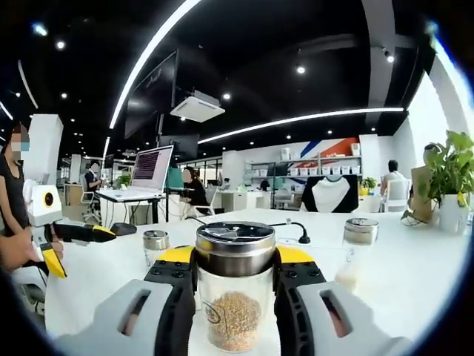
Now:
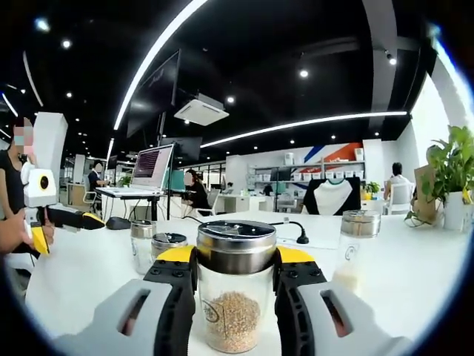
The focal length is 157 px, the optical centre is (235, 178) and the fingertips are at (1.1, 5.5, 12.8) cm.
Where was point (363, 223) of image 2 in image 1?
[363, 233]
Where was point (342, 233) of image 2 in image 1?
[344, 239]
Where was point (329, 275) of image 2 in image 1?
[331, 274]
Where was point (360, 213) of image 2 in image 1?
[360, 222]
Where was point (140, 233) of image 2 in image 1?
[152, 244]
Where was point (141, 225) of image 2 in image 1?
[153, 237]
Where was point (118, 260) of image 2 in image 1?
[123, 264]
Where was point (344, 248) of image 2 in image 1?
[345, 251]
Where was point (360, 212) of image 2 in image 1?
[360, 221]
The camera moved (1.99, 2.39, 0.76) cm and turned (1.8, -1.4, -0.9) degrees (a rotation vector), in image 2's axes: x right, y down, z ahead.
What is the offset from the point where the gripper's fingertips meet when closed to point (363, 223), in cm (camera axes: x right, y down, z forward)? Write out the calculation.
In image 1: (363, 233)
Lens distortion: too large to triangulate
Estimated depth: about 11.9 cm
Right of the camera: about 13.4 cm
Down from the camera: about 4.8 cm
Offset = (right, down, depth) - fingertips = (13.4, 4.8, 11.9) - (1.1, 5.5, 12.8) = (12.3, -0.7, -0.9) cm
Would closing now pinch that exact spot? no
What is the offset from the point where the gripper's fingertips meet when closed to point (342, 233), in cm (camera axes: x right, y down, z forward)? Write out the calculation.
In image 1: (344, 239)
Lens distortion: too large to triangulate
Estimated depth: about 14.3 cm
Right of the camera: about 12.4 cm
Down from the camera: about 6.4 cm
Offset = (right, down, depth) - fingertips = (12.4, 6.4, 14.3) - (1.1, 5.5, 12.8) = (11.3, 0.9, 1.5) cm
Would closing now pinch that exact spot? no
